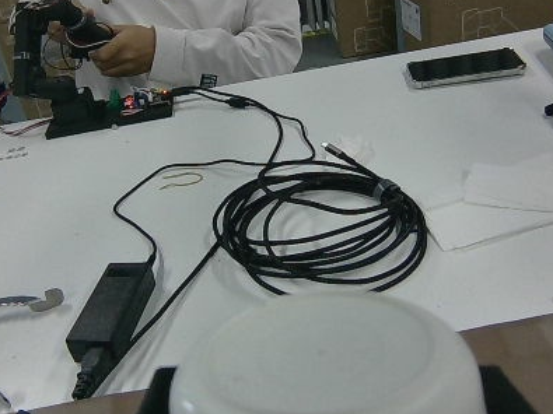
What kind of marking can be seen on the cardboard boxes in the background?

The cardboard boxes have a pale outline drawing printed on them.

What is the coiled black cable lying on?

On a white tabletop

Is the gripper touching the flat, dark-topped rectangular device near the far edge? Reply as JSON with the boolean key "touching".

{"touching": false}

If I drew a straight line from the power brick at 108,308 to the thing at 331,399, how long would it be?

Best guess: 527 millimetres.

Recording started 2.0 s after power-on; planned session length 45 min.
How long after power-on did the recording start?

The recording started 2.0 s after power-on.

